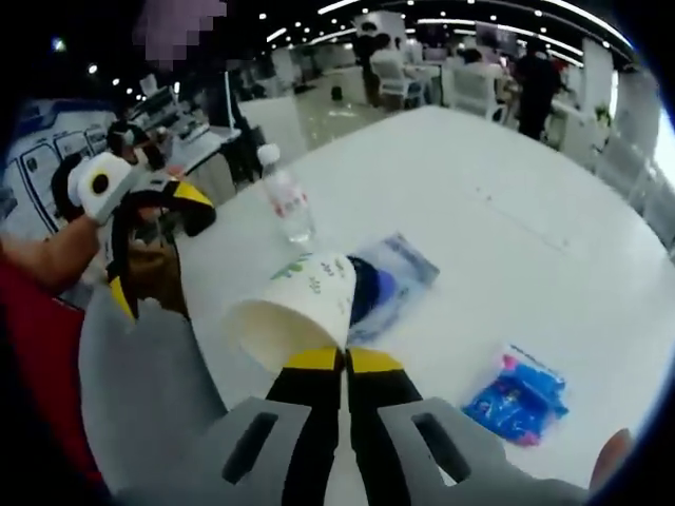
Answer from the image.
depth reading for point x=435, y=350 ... 23.9 centimetres
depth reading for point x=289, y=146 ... 193.8 centimetres
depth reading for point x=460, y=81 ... 160.1 centimetres
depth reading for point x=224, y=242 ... 44.4 centimetres
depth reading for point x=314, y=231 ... 40.8 centimetres
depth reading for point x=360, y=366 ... 9.1 centimetres
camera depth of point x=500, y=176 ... 43.9 centimetres
